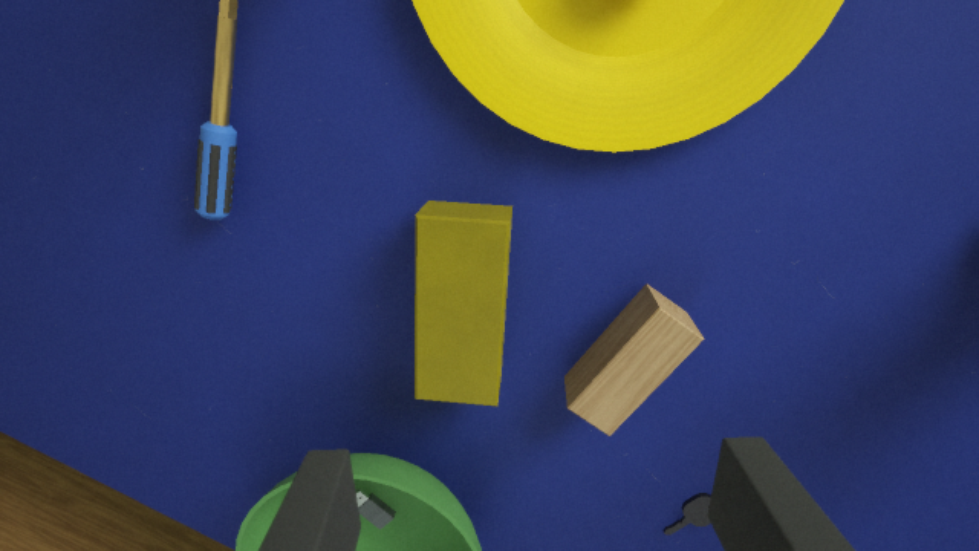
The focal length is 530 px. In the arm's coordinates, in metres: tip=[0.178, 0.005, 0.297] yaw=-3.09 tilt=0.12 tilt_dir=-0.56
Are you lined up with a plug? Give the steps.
Plug: pixel (374, 508)
Spot straight below the gripper: (535, 209)
Error right in the picture ≈ -0.114 m
Error up in the picture ≈ -0.212 m
Picture right, in the arm's axes = (cos(yaw), sin(yaw)) = (cos(-3.09), sin(-3.09)) = (-0.999, -0.052)
Picture up, in the arm's axes = (-sin(yaw), cos(yaw)) = (0.052, -0.999)
Move = error right * picture right + error up * picture up = -0.114 * (-0.999, -0.052) + (-0.212) * (0.052, -0.999) = (0.103, 0.218) m
Goal = tip + move = (0.178, 0.005) + (0.103, 0.218) = (0.281, 0.223) m
Distance to move = sqrt(0.103^2 + 0.218^2) = 0.241 m
Lined up (within 0.02 m)? 0.241 >= 0.02, so no
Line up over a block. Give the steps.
Block: pixel (461, 300)
Spot straight below the gripper: (535, 209)
Error right in the picture ≈ -0.040 m
Error up in the picture ≈ -0.041 m
Picture right, in the arm's axes = (cos(yaw), sin(yaw)) = (cos(-3.09), sin(-3.09)) = (-0.999, -0.052)
Picture up, in the arm's axes = (-sin(yaw), cos(yaw)) = (0.052, -0.999)
Move = error right * picture right + error up * picture up = -0.040 * (-0.999, -0.052) + (-0.041) * (0.052, -0.999) = (0.038, 0.043) m
Goal = tip + move = (0.178, 0.005) + (0.038, 0.043) = (0.216, 0.048) m
Distance to move = sqrt(0.038^2 + 0.043^2) = 0.057 m
Lined up already (within 0.02 m)? 0.057 >= 0.02, so no
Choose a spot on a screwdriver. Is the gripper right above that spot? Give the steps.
Screwdriver: pixel (219, 129)
Spot straight below the gripper: (535, 209)
Error right in the picture ≈ -0.173 m
Error up in the picture ≈ 0.050 m
Picture right, in the arm's axes = (cos(yaw), sin(yaw)) = (cos(-3.09), sin(-3.09)) = (-0.999, -0.052)
Picture up, in the arm's axes = (-sin(yaw), cos(yaw)) = (0.052, -0.999)
Move = error right * picture right + error up * picture up = -0.173 * (-0.999, -0.052) + 0.050 * (0.052, -0.999) = (0.175, -0.041) m
Goal = tip + move = (0.178, 0.005) + (0.175, -0.041) = (0.353, -0.036) m
Distance to move = sqrt(0.175^2 + (-0.041)^2) = 0.180 m
Lined up (within 0.02 m)? 0.180 >= 0.02, so no
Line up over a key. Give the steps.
Key: pixel (692, 513)
Spot straight below the gripper: (535, 209)
Error right in the picture ≈ 0.107 m
Error up in the picture ≈ -0.212 m
Picture right, in the arm's axes = (cos(yaw), sin(yaw)) = (cos(-3.09), sin(-3.09)) = (-0.999, -0.052)
Picture up, in the arm's axes = (-sin(yaw), cos(yaw)) = (0.052, -0.999)
Move = error right * picture right + error up * picture up = 0.107 * (-0.999, -0.052) + (-0.212) * (0.052, -0.999) = (-0.118, 0.206) m
Goal = tip + move = (0.178, 0.005) + (-0.118, 0.206) = (0.060, 0.211) m
Distance to move = sqrt((-0.118)^2 + 0.206^2) = 0.237 m
Lined up already (within 0.02 m)? 0.237 >= 0.02, so no
